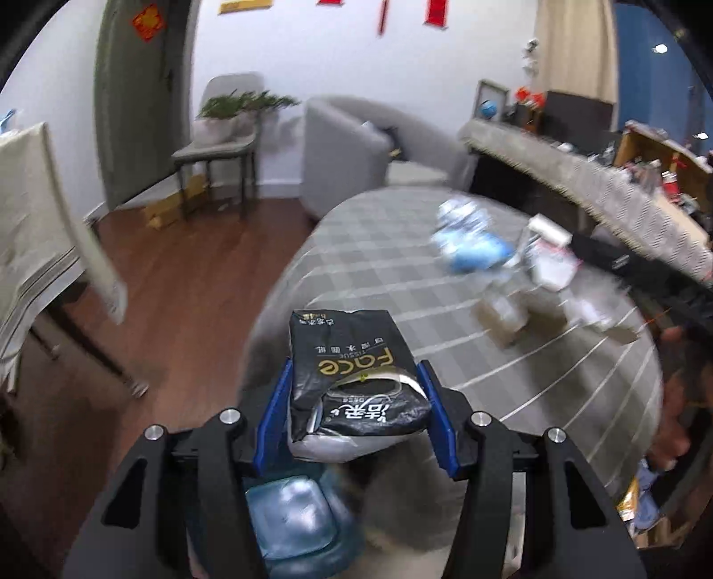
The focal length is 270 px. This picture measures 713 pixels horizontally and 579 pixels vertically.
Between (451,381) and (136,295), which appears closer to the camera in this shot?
(451,381)

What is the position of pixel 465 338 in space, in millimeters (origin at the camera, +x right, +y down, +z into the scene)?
(81, 32, 187)

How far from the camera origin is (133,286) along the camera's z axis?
874 mm

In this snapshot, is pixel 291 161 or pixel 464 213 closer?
pixel 464 213

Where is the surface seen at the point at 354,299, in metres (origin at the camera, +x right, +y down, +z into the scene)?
(0.000, 0.004, 0.204)

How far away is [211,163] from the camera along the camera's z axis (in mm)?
1385

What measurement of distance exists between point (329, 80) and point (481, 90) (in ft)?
3.13

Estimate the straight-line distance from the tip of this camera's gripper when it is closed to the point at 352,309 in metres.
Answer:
0.07

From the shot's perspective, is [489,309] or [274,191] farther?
[274,191]

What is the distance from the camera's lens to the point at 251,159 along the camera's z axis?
138.3 centimetres

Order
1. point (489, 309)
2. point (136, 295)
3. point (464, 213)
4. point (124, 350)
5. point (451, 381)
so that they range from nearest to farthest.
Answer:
point (451, 381)
point (489, 309)
point (464, 213)
point (124, 350)
point (136, 295)

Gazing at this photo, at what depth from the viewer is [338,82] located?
1.20m

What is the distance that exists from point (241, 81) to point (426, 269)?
1568mm

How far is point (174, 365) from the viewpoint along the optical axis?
2.182 feet

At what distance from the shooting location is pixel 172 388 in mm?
611

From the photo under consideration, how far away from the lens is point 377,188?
35.79 inches

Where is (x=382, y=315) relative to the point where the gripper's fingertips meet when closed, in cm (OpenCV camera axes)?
(1.5, -2.4, 1.1)

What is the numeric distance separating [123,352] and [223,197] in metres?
1.20

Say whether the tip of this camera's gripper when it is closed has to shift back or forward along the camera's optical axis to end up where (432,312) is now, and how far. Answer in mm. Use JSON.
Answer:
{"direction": "forward", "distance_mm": 73}

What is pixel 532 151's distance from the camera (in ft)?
3.04

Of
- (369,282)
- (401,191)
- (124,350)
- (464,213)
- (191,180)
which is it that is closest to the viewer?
(369,282)

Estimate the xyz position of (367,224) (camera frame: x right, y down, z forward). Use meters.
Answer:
(0.015, -0.080, 0.304)

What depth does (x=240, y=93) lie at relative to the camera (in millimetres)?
1085

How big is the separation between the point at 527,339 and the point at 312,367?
0.596ft

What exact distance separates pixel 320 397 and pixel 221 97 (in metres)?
1.39

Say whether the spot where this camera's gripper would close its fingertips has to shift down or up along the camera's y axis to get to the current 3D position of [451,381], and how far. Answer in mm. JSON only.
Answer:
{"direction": "down", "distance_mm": 19}

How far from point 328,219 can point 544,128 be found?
5.999 feet
